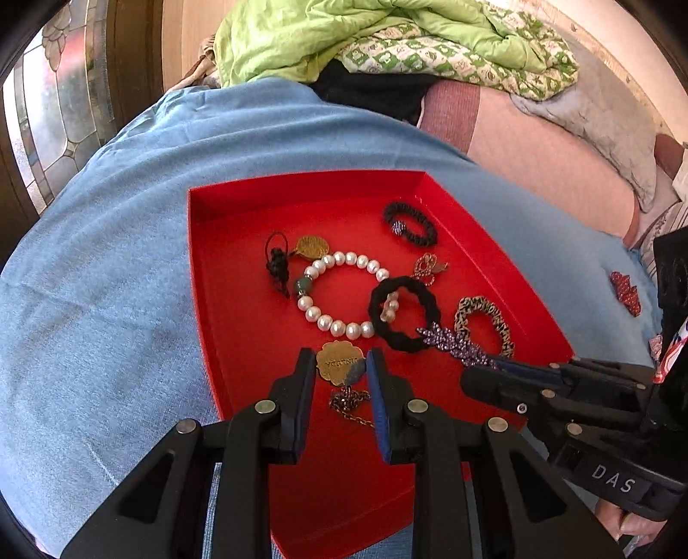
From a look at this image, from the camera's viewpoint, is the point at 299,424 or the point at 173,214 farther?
the point at 173,214

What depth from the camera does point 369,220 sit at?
0.232m

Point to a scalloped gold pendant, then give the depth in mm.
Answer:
(338, 363), 120 mm

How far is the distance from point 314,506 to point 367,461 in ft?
0.123

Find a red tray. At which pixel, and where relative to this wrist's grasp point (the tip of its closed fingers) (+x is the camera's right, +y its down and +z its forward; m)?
[207,258], offset (-0.096, -0.055, 0.040)

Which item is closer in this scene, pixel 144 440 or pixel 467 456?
pixel 467 456

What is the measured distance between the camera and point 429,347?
0.153 metres

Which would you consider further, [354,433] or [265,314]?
[265,314]

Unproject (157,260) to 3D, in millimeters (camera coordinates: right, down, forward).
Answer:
(-140, -20, 164)

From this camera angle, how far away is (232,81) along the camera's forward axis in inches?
14.92

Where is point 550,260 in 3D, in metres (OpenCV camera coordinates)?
(0.289, -0.037, 0.280)

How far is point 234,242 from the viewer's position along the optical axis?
0.185 meters

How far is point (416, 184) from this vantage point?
0.267 meters

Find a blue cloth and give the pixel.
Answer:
[108,258]

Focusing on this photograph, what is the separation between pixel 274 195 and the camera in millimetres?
207

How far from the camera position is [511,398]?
3.72 inches

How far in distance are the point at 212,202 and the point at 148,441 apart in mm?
173

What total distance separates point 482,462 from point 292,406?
6.4 cm

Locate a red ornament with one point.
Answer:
(626, 293)

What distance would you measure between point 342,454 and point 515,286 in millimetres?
191

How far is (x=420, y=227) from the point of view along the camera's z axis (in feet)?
0.803
